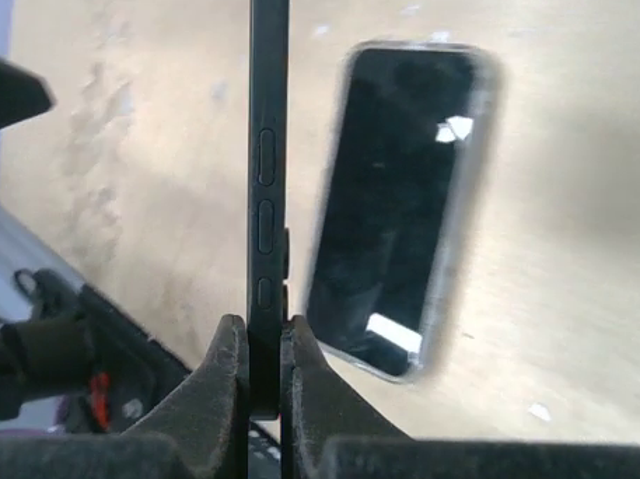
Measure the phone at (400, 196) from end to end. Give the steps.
Physical span: about 14.8 cm
Endpoints: (369, 368), (428, 46)
Span in pixels = sqrt((428 - 369)^2 + (368 - 46)^2) = 327 px
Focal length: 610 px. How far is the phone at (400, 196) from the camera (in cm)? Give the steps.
Distance from the camera = focal length * physical span / span in pixels = 610 * 14.8 / 327 = 27.6 cm
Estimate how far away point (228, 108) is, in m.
0.369
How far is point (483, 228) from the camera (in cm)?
25.8
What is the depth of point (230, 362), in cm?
11.0
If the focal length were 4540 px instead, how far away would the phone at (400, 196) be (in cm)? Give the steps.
Distance from the camera = focal length * physical span / span in pixels = 4540 * 14.8 / 327 = 205.5 cm
